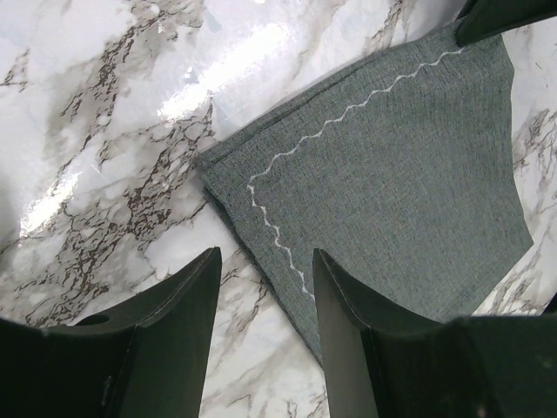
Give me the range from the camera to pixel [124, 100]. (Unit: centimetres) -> Pixel [124, 100] sits about 18.3 cm away.
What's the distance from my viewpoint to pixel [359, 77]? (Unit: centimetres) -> Looks like 24.0 cm.
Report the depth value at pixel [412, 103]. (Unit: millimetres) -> Roughly 259 mm from the viewpoint.
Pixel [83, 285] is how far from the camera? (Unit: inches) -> Approximately 7.3 in.
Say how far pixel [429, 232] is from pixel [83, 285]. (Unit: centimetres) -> The distance is about 26.1 cm.
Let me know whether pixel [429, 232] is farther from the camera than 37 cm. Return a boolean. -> false
